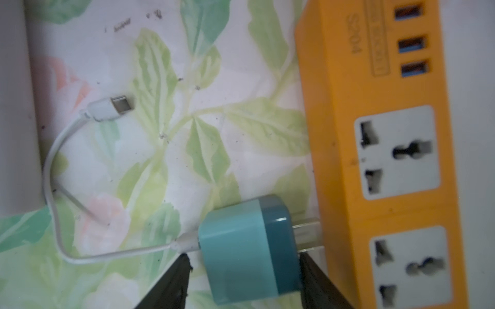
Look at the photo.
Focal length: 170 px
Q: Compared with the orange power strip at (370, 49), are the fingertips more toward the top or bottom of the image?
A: bottom
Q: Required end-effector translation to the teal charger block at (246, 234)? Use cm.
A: right 0.1, up 2.5, back 0.6
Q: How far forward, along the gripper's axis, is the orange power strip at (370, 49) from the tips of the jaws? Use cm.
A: 1.8
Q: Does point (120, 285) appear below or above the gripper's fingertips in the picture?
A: below
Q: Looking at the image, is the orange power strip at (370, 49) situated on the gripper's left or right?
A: right
